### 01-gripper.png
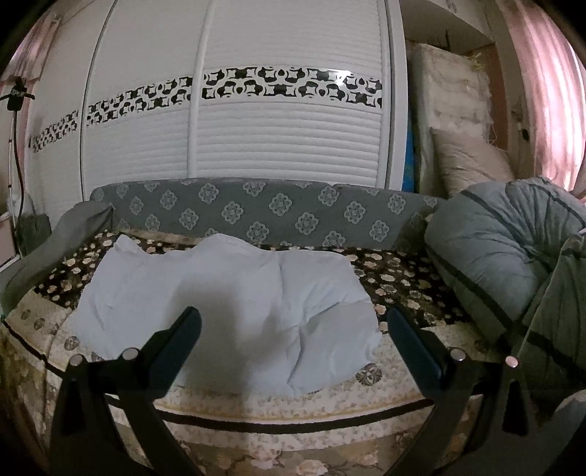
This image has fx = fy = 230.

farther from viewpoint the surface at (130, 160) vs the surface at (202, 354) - The surface at (130, 160)
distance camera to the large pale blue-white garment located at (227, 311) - 12 inches
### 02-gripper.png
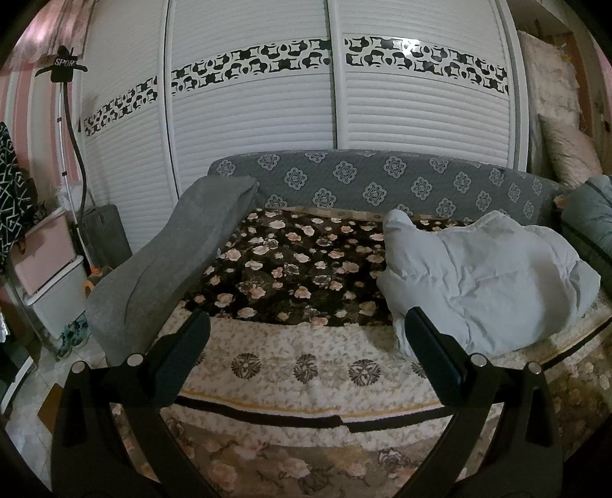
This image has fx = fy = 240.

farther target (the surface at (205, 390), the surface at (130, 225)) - The surface at (130, 225)
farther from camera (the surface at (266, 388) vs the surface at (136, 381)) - The surface at (266, 388)
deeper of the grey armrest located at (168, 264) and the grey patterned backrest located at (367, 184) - The grey patterned backrest
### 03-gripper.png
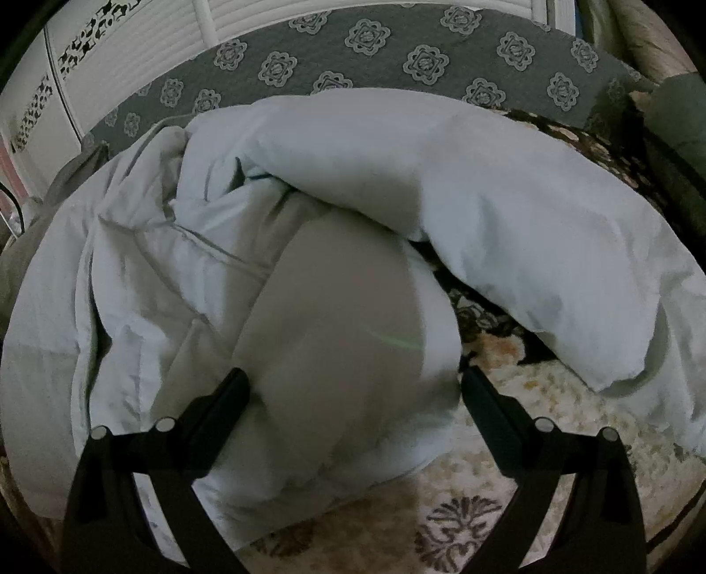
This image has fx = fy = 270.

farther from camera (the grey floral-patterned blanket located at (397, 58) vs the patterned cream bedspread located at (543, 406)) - The grey floral-patterned blanket
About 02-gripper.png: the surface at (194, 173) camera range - 48 inches
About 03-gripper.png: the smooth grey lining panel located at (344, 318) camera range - 5 inches
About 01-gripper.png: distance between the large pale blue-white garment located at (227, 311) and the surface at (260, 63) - 45 inches
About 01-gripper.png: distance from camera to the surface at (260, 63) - 34 inches
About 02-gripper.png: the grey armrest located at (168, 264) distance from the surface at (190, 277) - 3 inches
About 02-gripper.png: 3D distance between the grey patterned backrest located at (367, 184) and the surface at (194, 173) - 39 inches
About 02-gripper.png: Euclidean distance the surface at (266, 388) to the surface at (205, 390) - 4 inches
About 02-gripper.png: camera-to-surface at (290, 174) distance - 34 inches
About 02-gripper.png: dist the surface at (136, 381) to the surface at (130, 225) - 76 inches
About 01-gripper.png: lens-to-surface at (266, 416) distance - 10 inches
